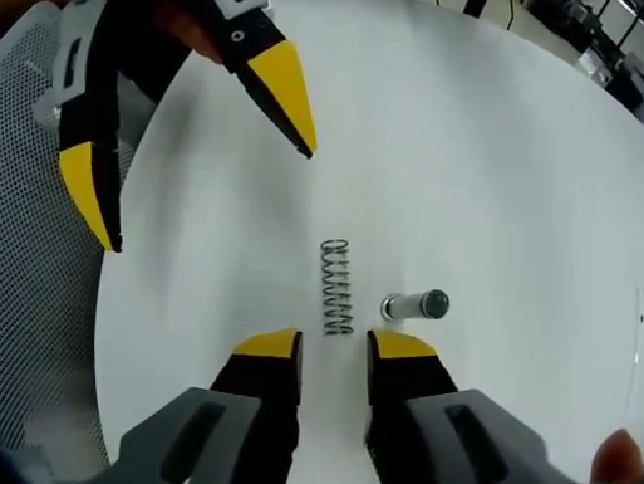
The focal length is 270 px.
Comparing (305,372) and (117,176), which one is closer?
(117,176)

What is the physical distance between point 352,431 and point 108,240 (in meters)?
0.16

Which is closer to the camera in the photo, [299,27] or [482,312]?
[482,312]

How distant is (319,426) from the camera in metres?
0.12

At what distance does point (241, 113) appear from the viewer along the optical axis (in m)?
0.18

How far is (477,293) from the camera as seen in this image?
0.15 metres

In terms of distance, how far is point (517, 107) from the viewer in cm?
20.4

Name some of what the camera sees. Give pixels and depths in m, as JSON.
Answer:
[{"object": "white counter", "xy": [504, 146], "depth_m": 0.185}]

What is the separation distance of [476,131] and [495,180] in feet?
0.16

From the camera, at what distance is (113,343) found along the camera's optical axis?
5.13 inches

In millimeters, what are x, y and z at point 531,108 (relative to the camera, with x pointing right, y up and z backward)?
(243, 147, -207)

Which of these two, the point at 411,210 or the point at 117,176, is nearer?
the point at 117,176

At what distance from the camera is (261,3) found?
8.0 cm

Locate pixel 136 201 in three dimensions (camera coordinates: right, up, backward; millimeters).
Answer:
(-136, 26, -159)

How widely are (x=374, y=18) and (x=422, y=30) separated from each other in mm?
62

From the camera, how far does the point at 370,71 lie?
0.20 metres

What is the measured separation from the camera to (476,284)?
151 mm

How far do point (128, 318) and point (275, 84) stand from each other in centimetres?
16.4
